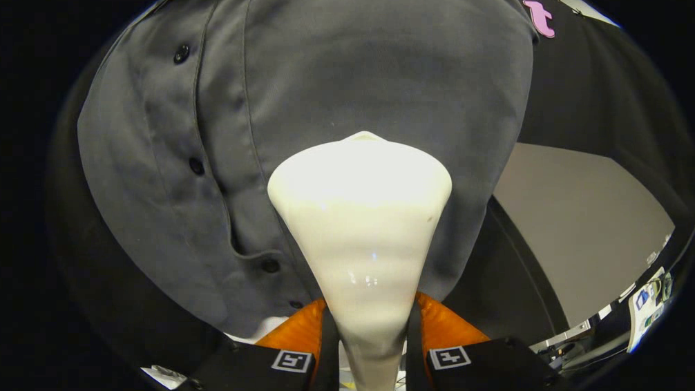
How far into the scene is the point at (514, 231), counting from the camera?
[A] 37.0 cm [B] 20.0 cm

B

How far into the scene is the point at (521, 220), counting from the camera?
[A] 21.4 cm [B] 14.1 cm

A

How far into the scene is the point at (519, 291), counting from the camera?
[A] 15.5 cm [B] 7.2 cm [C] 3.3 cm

A

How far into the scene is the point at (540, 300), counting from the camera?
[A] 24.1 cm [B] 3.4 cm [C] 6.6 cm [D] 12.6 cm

D

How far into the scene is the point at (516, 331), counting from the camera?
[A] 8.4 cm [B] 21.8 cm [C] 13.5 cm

C

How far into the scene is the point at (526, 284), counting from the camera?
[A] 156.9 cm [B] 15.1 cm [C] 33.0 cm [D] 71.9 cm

B

